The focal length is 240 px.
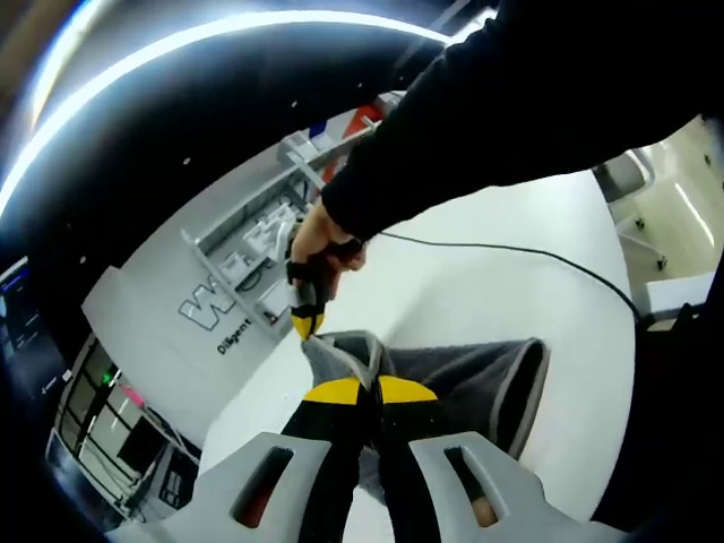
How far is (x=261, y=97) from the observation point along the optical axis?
6.992ft

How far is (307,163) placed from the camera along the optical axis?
2.617 metres

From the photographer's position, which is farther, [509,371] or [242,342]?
[242,342]

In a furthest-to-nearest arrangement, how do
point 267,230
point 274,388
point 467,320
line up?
point 274,388, point 267,230, point 467,320

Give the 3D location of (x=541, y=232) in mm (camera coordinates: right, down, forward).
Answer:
(266, -58, 290)

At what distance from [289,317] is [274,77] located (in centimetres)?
275.4

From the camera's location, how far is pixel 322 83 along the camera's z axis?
272.1cm

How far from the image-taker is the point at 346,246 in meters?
0.322

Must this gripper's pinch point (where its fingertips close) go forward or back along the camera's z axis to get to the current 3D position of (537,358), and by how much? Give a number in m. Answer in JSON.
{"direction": "forward", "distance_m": 0.037}

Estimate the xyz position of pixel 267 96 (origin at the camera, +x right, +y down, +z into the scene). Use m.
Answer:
(-1.209, -2.136, 2.189)

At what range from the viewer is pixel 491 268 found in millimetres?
335

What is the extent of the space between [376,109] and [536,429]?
5.741 meters

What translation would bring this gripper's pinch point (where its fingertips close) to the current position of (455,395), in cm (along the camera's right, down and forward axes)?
(8.7, 6.7, 6.9)

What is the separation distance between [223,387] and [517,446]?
287.3cm

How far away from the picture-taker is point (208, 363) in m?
2.101

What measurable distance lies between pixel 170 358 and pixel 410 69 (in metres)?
6.830

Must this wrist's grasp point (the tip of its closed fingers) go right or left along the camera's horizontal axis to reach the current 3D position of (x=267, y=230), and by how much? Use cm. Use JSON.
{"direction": "left", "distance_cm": 15.2}

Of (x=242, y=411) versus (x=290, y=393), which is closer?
(x=290, y=393)

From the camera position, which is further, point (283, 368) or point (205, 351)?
point (205, 351)

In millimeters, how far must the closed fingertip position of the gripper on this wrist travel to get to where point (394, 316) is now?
340

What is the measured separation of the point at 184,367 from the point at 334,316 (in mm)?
2402

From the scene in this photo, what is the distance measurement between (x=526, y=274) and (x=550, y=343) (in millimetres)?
120

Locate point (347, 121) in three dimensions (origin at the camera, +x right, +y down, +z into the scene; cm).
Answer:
(-35.8, -294.4, 408.1)

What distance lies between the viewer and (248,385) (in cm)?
88.2

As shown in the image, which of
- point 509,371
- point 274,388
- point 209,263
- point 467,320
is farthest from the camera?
point 209,263

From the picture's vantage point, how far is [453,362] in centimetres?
23.9

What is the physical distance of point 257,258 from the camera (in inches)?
81.80
